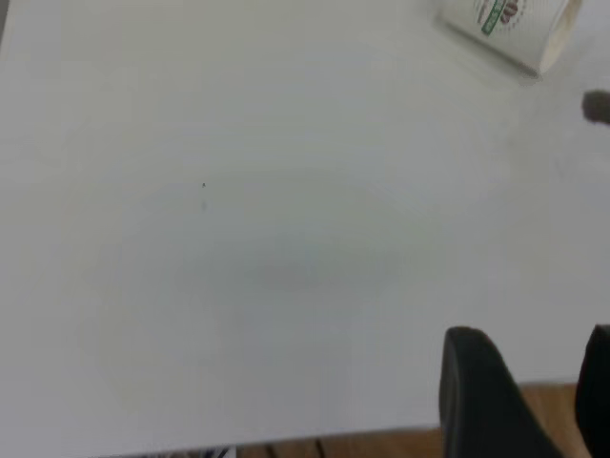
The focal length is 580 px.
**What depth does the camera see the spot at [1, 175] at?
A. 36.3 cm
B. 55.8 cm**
B

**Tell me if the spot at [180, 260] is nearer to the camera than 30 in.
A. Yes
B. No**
A

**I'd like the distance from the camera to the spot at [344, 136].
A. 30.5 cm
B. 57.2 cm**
B

